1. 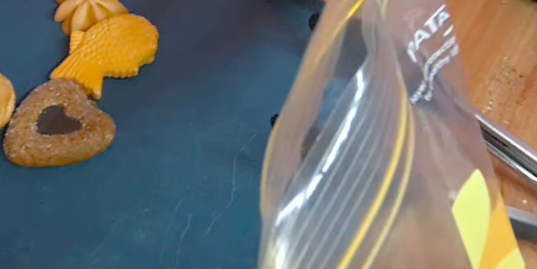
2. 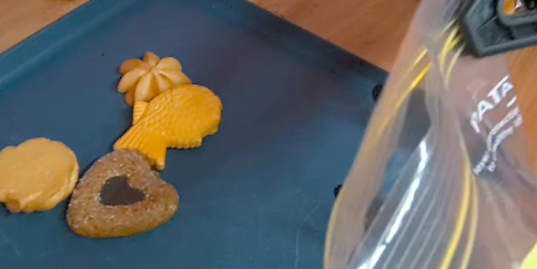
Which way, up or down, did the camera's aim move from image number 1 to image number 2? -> up
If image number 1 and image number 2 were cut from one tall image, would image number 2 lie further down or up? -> up
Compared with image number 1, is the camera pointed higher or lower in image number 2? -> higher
